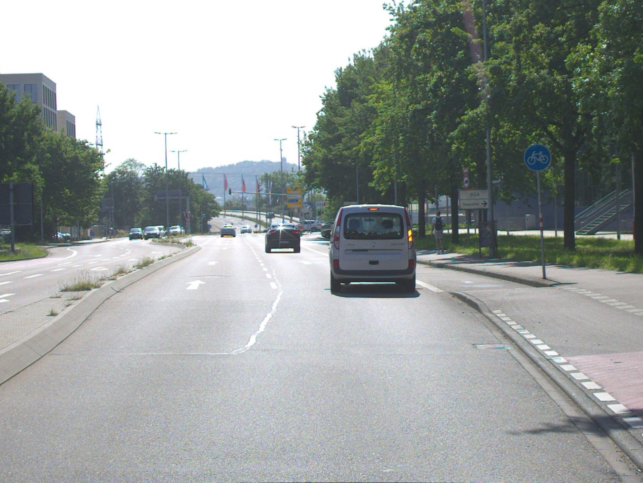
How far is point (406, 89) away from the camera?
7704 cm

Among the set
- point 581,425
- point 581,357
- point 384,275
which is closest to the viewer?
point 581,425

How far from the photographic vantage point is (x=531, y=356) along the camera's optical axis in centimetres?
1513

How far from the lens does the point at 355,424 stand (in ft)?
33.0

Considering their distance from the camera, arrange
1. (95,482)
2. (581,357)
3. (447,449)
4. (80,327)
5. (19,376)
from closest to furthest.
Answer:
(95,482)
(447,449)
(19,376)
(581,357)
(80,327)

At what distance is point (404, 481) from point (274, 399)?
358 cm

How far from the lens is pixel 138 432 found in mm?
9572

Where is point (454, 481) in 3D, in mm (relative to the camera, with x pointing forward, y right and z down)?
(7941, 769, 1371)

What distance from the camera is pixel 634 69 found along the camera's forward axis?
104ft

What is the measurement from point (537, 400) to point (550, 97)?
36112 mm

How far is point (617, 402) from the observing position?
436 inches

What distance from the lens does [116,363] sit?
1438cm

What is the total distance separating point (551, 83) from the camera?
42643 millimetres

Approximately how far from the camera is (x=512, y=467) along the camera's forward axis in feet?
27.6

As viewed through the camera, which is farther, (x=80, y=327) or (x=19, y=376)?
(x=80, y=327)

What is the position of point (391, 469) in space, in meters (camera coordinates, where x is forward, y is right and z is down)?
(8.46, 0.43, 1.39)

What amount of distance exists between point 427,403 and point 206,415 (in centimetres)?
190

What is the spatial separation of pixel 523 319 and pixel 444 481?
39.2ft

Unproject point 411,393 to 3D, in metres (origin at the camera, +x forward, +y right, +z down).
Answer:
(11.77, 0.77, 1.29)

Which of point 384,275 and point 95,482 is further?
point 384,275

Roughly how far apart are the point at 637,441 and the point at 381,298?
647 inches

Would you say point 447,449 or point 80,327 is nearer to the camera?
point 447,449

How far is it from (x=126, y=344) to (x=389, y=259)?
11320 millimetres
